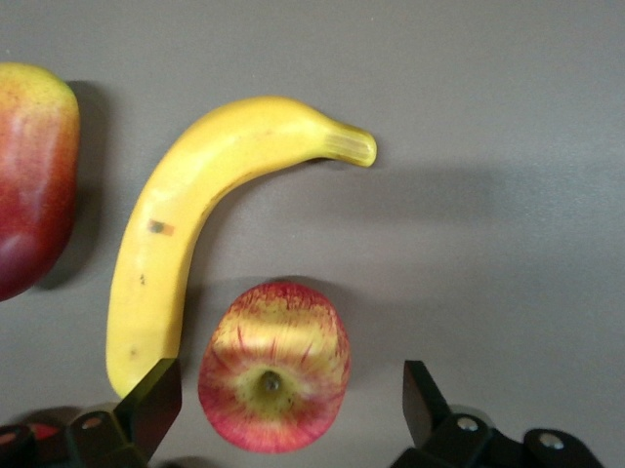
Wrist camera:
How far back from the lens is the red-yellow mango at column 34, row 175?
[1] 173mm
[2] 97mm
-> 1
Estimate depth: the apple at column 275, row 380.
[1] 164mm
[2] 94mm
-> 1
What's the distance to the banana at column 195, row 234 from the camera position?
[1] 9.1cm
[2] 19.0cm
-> 2
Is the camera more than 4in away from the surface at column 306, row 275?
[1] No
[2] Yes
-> 2
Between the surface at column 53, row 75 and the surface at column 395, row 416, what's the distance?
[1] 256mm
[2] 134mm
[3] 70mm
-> 1
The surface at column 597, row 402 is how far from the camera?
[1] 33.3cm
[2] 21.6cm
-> 2
